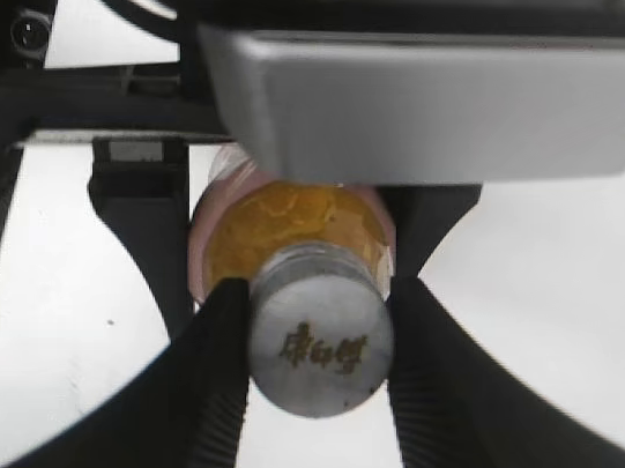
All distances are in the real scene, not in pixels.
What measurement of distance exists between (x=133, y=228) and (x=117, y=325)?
7.63 inches

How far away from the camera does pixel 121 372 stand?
0.342 m

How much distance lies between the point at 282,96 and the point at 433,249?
0.121 metres

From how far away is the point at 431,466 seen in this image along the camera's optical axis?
0.084m

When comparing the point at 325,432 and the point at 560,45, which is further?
the point at 325,432

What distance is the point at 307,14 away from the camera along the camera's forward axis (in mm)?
72

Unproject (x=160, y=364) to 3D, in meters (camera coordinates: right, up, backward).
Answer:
(-0.023, -0.019, -0.087)

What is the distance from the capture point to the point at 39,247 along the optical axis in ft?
1.024

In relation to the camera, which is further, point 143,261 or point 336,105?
point 143,261

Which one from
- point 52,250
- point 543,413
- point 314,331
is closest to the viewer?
point 543,413

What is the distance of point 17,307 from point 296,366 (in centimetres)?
26.2

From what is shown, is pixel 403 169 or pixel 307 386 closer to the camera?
pixel 403 169

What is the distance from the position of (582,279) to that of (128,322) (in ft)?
0.950

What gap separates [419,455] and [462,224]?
0.893 feet

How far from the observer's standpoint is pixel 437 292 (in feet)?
1.193

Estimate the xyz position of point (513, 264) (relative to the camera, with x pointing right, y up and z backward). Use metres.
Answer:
(0.130, -0.019, -0.366)

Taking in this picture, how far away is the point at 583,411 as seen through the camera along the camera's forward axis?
1.351 feet

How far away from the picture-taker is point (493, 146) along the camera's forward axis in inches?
3.38

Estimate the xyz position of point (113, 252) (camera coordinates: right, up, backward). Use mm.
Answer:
(-110, -10, -320)

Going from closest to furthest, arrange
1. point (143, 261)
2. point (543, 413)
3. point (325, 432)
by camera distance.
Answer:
point (543, 413), point (143, 261), point (325, 432)

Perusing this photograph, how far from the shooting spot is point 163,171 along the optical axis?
0.159 metres

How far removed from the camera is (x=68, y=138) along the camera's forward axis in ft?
0.511

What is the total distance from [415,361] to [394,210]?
9.2cm
